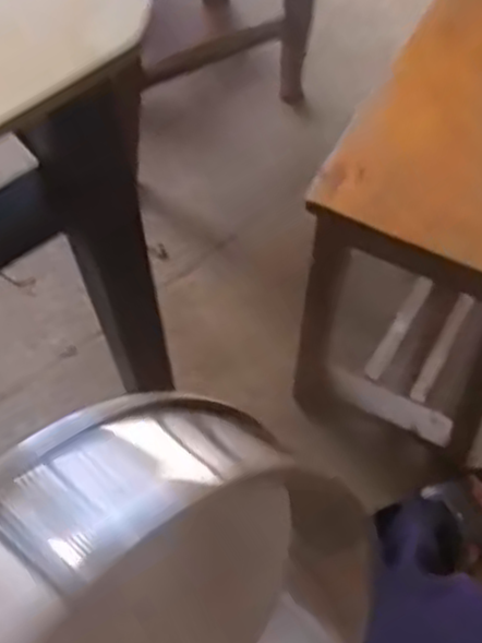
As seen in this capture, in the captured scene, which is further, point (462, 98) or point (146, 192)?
point (146, 192)

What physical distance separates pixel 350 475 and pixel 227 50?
0.584 m

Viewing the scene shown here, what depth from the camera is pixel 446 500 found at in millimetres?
972

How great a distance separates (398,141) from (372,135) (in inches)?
0.98

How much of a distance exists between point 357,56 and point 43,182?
87.1cm

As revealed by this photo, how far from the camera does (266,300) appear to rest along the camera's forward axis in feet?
3.823

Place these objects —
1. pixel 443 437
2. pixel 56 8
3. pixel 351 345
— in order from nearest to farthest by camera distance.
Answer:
pixel 56 8 → pixel 443 437 → pixel 351 345

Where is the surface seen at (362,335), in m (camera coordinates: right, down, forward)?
(0.165, 0.022, 1.126)

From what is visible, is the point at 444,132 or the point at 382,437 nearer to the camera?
the point at 444,132

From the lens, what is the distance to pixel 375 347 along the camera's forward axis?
111.9 centimetres

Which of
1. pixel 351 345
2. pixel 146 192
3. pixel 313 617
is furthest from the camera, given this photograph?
pixel 146 192

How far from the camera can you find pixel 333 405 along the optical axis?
1075mm

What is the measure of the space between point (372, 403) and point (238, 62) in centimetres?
60.9

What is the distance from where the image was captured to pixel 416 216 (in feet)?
2.448

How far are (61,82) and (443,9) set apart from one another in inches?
22.58

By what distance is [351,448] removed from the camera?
1.074m

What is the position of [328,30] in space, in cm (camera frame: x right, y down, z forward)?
(13.9, -45.2, 138.3)

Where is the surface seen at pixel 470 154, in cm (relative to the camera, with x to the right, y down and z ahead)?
(20.8, -14.7, 77.7)

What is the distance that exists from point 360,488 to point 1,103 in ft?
2.528

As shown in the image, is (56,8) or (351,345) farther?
(351,345)

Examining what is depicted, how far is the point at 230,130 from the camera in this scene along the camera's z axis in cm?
131.3

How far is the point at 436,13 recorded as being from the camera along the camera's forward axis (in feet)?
2.883

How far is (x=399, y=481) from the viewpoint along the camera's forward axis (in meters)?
1.025
